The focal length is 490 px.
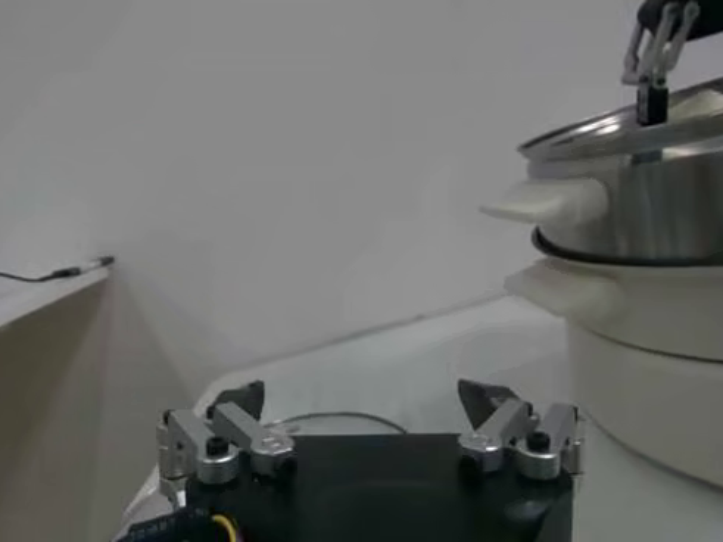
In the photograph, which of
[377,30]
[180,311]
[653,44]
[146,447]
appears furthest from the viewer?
[146,447]

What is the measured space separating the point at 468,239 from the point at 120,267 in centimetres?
50.7

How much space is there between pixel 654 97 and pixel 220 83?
0.50m

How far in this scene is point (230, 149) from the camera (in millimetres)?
653

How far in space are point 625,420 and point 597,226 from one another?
13.3cm

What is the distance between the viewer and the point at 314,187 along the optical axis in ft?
2.19

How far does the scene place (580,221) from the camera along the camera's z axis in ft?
0.92

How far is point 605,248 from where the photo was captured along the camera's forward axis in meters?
0.29

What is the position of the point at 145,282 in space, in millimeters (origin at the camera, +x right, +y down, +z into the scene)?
(-321, 16, 698)

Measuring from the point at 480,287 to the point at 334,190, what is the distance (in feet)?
0.82

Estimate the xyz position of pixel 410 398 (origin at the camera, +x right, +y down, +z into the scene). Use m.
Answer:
(0.049, 0.132, 0.502)

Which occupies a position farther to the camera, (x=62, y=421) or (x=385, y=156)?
(x=62, y=421)

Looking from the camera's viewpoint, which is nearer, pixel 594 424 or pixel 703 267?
pixel 703 267

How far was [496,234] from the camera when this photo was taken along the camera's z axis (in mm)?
686

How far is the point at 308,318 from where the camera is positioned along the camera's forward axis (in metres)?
0.71

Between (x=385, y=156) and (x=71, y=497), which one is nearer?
(x=385, y=156)

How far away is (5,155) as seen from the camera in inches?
25.62

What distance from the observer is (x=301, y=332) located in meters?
0.72

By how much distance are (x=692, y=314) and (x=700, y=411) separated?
5.8cm

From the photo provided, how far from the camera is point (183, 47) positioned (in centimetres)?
62.0

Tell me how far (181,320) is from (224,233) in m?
0.15

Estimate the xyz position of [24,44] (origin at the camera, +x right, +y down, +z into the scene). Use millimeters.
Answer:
(-448, -299, 616)

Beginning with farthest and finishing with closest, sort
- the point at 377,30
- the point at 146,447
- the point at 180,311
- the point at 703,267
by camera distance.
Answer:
the point at 146,447 → the point at 180,311 → the point at 377,30 → the point at 703,267
